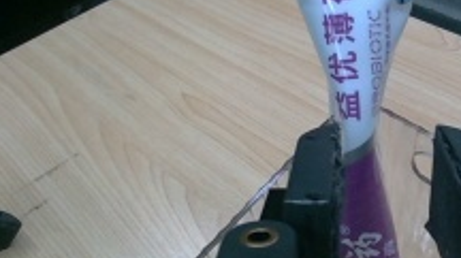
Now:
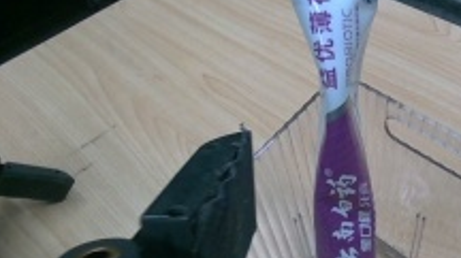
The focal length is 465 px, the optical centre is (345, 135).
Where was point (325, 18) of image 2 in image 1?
[345, 22]
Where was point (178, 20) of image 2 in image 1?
[154, 32]
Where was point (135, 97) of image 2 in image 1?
[102, 119]
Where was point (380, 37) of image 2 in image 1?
hidden
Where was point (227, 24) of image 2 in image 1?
[210, 37]
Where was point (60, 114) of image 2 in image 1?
[12, 140]
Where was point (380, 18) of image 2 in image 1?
hidden
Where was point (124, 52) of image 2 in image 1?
[92, 68]
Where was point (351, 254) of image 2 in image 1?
out of view
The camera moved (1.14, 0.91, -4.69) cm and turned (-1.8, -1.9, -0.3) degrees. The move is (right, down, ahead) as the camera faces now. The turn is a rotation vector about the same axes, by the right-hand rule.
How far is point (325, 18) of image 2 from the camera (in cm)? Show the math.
In image 1: (345, 22)
Lens distortion: small
Without the rotation = (345, 22) rotated by (1.8, 1.9, 0.3) degrees = (361, 6)
Parallax in x = 361 − 325 = 36 px
Pixels from centre = 361 − 345 = 16 px
Depth = (focal length × move right − pixels from centre × move ahead) / parallax = (465 × 1.14 − 16 × (-4.69)) / 36 = (530.1 − (-75.04)) / 36 = 605.14 / 36 = 16.8 cm
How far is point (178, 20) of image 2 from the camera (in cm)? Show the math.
In image 1: (154, 32)
Lens distortion: small
Without the rotation = (154, 32) rotated by (1.8, 1.9, 0.3) degrees = (171, 17)
Parallax in x = 171 − 178 = -7 px, too small to triangulate
Depth ≈ 44.1 cm
